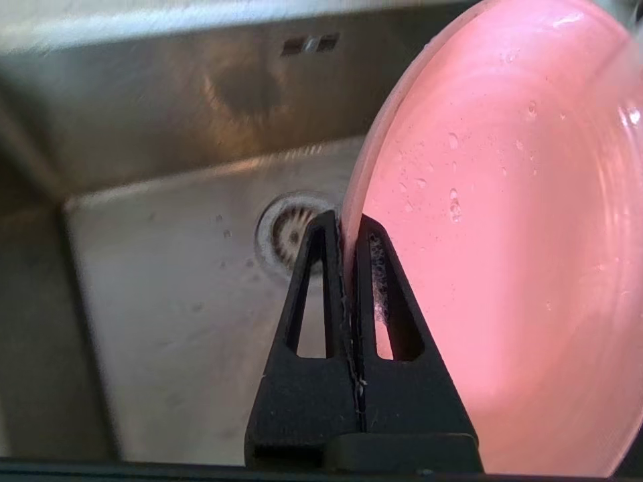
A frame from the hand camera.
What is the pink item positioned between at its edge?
The two black gripper fingers
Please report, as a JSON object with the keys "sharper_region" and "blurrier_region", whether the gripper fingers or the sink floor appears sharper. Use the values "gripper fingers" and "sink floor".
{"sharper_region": "gripper fingers", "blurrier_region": "sink floor"}
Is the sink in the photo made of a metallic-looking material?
Yes, it is.
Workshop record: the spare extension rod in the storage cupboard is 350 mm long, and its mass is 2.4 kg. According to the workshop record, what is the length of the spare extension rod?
350 mm
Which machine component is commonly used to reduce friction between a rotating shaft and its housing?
A bearing
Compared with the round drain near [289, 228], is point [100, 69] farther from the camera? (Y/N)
N.
